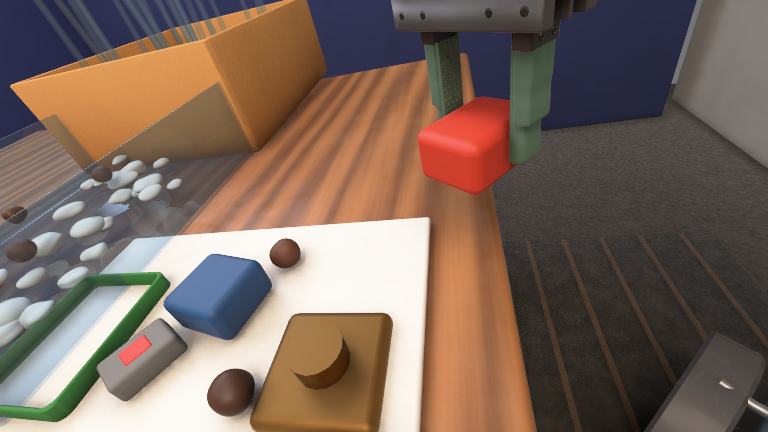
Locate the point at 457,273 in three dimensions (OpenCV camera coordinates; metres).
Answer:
(0.066, 0.052, 0.303)

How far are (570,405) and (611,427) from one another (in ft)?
0.28

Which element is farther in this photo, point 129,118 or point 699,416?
point 129,118

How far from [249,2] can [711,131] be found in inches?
89.59

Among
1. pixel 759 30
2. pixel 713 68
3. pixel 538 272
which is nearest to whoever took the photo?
pixel 538 272

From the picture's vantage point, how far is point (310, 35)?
2.872ft

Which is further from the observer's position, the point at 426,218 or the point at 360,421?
the point at 426,218

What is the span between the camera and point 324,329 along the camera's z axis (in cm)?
24.1

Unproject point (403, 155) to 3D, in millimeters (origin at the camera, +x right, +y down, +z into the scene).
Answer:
(29, -89, 494)

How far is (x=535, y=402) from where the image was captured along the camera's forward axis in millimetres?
841

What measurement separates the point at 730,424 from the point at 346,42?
1843mm

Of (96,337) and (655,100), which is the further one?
(655,100)

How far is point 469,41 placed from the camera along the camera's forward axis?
164.0 cm

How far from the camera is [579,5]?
0.17 m

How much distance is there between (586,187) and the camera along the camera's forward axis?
4.720ft

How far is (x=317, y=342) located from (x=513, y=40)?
22.1cm

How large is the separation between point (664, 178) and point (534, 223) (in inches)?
22.95

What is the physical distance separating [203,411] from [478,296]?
225 mm

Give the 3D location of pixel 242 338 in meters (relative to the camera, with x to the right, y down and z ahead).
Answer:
(-0.120, 0.104, 0.287)

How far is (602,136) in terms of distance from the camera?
5.617 feet

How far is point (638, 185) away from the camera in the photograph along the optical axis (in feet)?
4.53

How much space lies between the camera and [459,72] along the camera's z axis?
24.9 centimetres

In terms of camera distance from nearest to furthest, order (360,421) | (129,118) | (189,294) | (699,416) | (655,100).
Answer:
(360,421)
(189,294)
(699,416)
(129,118)
(655,100)
